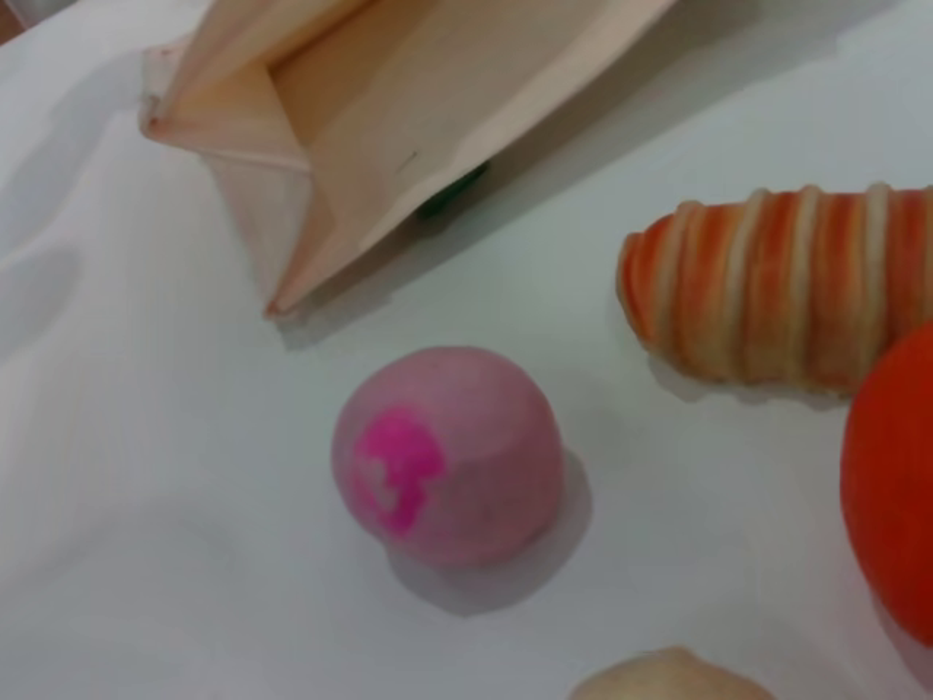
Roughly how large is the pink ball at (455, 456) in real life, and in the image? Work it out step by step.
Actual size ≈ 6.2 cm
Opposite edges: (333, 456), (561, 456)
Apparent size = 561 - 333 = 228 px
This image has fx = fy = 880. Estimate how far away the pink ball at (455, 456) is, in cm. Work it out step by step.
Distance = focal length × actual size / apparent size = 880 × 6.2 / 228 = 23.9 cm
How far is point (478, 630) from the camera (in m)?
0.241
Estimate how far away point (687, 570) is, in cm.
23.3
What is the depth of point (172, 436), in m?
0.334
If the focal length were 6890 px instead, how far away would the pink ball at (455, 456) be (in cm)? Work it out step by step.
Distance = focal length × actual size / apparent size = 6890 × 6.2 / 228 = 187.4 cm
